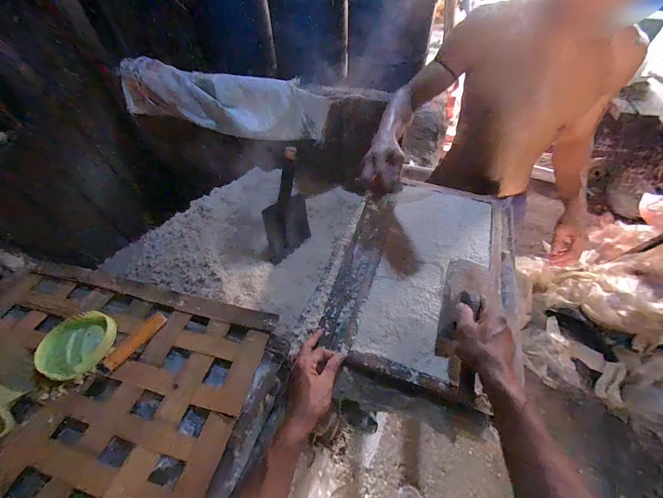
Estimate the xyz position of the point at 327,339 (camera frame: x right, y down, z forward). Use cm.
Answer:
(-0.7, 16.9, 56.6)

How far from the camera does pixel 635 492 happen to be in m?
1.150

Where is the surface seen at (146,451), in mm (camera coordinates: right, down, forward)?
(-249, 273, 406)

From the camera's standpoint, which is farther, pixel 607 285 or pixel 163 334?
pixel 607 285

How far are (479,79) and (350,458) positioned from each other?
137.6 cm

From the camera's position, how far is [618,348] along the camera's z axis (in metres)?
1.273

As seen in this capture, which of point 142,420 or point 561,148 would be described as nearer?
point 142,420

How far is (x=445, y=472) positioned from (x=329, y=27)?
255.7cm

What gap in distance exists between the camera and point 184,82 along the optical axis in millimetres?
1301

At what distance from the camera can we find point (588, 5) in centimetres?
60.5

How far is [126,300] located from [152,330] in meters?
0.108

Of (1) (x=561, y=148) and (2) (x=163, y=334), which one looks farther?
(1) (x=561, y=148)

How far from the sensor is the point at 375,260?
65.7 centimetres

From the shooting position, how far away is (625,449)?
47.72 inches

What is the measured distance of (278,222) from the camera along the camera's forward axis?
3.892 ft

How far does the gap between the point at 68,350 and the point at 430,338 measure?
0.598 meters

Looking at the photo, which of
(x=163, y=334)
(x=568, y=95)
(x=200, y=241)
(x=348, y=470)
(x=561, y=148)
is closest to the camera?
(x=163, y=334)

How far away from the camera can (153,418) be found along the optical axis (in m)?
0.429

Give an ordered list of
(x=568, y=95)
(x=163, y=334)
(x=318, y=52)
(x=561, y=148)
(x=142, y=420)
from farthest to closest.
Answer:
(x=318, y=52) > (x=561, y=148) > (x=568, y=95) > (x=163, y=334) > (x=142, y=420)

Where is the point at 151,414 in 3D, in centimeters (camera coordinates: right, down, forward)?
(-26.2, 24.0, 43.8)

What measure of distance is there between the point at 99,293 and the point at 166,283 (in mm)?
321

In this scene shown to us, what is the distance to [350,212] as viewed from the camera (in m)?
1.288

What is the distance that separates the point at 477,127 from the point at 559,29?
0.241m
